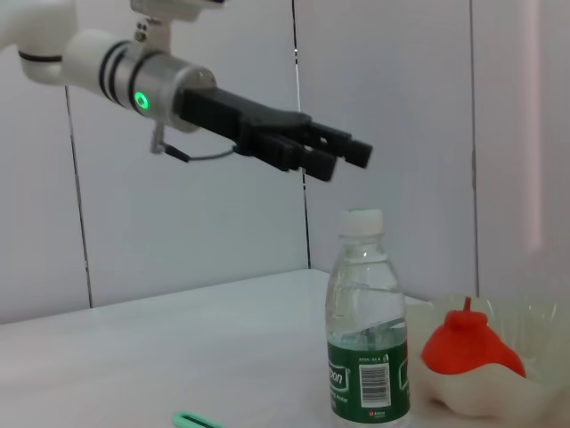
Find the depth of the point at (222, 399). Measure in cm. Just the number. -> 50.6
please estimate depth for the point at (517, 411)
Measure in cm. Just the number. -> 40.2
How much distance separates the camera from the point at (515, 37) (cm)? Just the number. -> 60.9
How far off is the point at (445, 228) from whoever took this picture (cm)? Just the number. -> 74.1
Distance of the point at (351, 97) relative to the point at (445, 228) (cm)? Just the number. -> 27.1
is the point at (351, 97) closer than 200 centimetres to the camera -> yes
